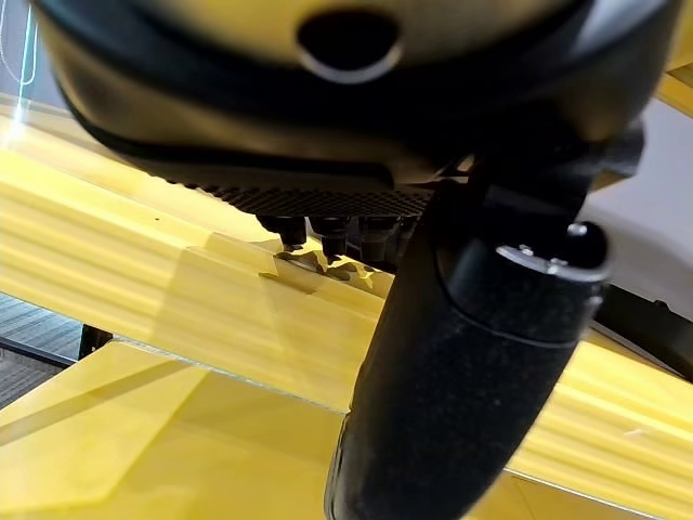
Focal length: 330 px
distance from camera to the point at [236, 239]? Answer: Approximately 0.127 metres.
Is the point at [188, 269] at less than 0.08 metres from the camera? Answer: no
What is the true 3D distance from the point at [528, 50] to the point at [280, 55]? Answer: Somewhere around 0.033 metres.
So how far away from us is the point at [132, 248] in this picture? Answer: Maybe 0.119 metres.
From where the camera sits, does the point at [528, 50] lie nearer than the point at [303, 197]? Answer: yes
